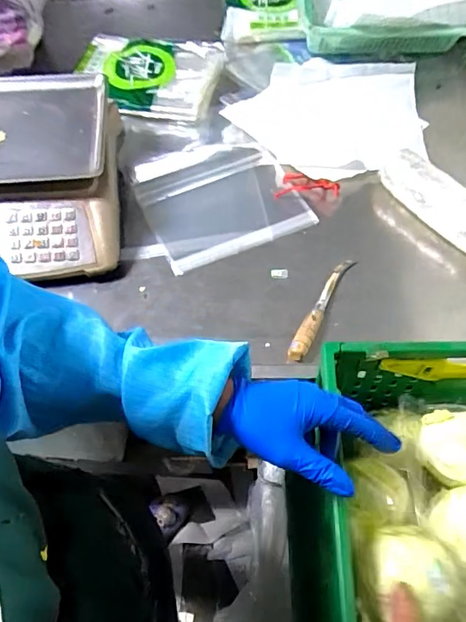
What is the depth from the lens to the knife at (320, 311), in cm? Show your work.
Opposite edges: (347, 260), (291, 363)
Physical size parallel to the image plane: about 16.8 cm
Apparent size = sqrt((347 - 291)^2 + (363 - 260)^2) = 117 px
Focal length: about 490 px
Depth = focal length * physical size / apparent size = 490 * 16.8 / 117 = 70.4 cm
